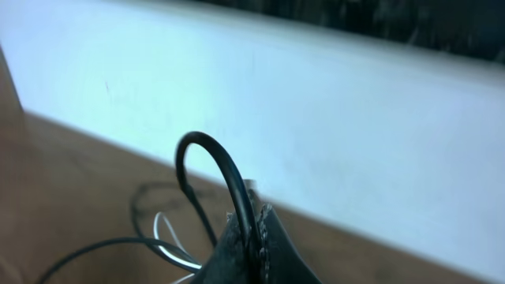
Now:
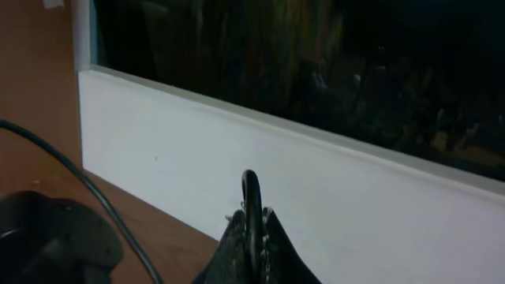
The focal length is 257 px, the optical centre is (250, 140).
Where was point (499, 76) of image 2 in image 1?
out of view
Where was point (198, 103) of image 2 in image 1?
[148, 10]
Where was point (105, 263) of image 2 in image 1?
moved
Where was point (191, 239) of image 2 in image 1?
[163, 177]
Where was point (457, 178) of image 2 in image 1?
[463, 74]
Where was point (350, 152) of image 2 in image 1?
[340, 54]
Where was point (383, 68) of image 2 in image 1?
out of view
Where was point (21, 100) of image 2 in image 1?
out of view
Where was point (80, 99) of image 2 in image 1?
out of view
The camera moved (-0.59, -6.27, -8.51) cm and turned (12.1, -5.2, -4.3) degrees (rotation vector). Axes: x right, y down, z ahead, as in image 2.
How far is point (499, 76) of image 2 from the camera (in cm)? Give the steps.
Same point in image 1: out of view, so can't triangulate
Depth ≈ 43.6 cm
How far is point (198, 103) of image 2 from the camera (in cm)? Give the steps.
Same point in image 1: (148, 10)
Lens distortion: small
Without the rotation = (148, 10) rotated by (-12.1, 5.2, 4.3) degrees = (188, 69)
Parallax in y = 69 − 103 = -34 px
Pixels from centre = 69 − 140 = -71 px
Depth = (focal length × move down − pixels from centre × move ahead) ÷ parallax = (257 × (-6.27) − (-71) × (-8.51)) ÷ (-34) = (-1611.39 − 604.21) ÷ (-34) = -2215.6 ÷ (-34) = 65.2 cm
